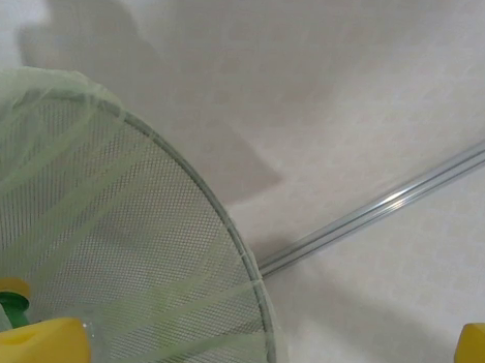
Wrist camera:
Prompt: Is the yellow cap at (x=14, y=284) right of the gripper or left of it?
Response: left

Prompt: Measured only along the gripper's pointing direction, how far away from the fingertips is the yellow cap at (x=14, y=284)? Answer in centimeters. Roughly is fine.
Response: roughly 19 cm

